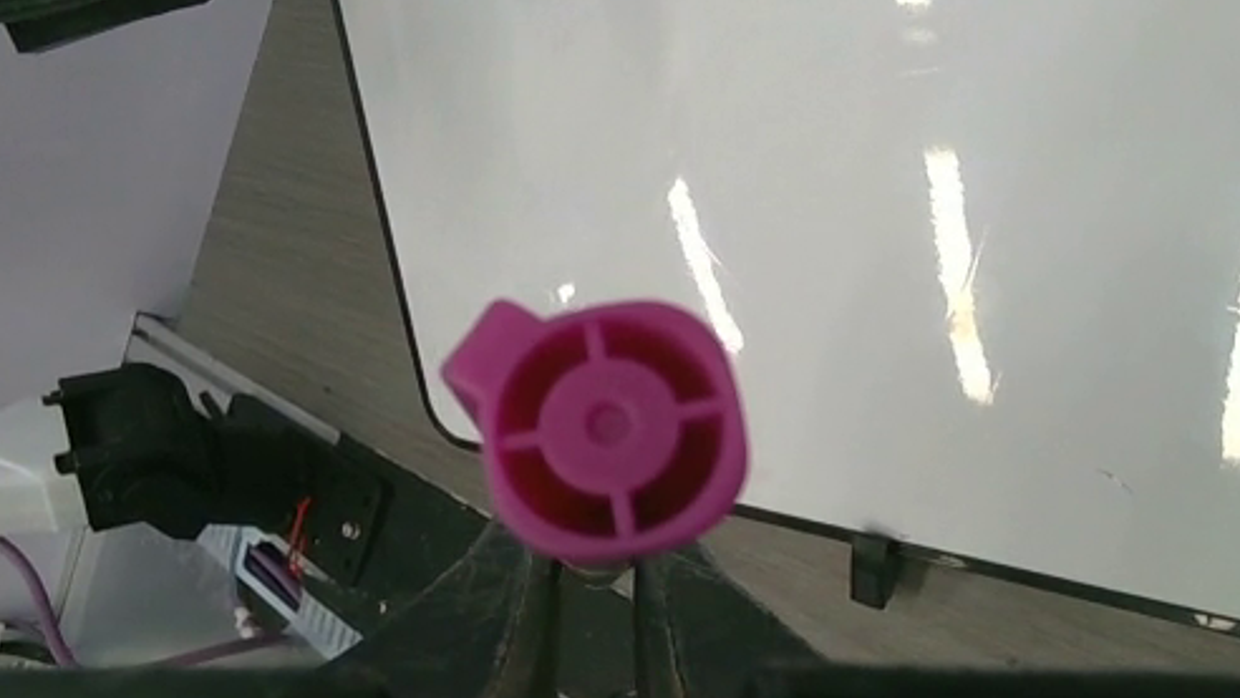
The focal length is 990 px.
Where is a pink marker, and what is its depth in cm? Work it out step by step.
Location: (606, 409)
Edges: (483, 444), (736, 397)
Apparent size = √((736 - 483)² + (444 - 397)²) = 257 px
Physical size ≈ 1.9 cm
Depth = focal length × physical size / apparent size = 990 × 1.9 / 257 = 7.3 cm
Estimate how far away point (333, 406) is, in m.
0.640
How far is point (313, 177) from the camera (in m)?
0.698
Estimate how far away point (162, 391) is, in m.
0.552
